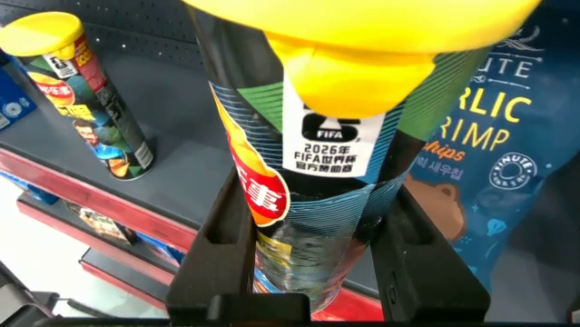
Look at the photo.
Which sits further from the lens, the point at (x=541, y=62) or the point at (x=45, y=137)?
The point at (x=45, y=137)
Please tell me the depth of the point at (x=522, y=294) as seen from the camera. (in centimetres) Roughly is fine.
34 centimetres
Who's farther from the camera here, the point at (x=175, y=138) or the point at (x=127, y=307)?
The point at (x=127, y=307)
For this photo, is the point at (x=519, y=248) or the point at (x=109, y=294) closer to the camera?
The point at (x=519, y=248)
What distance is there between the point at (x=175, y=138) and the point at (x=45, y=137)? (in centimetres) Roughly is fine.
23 centimetres
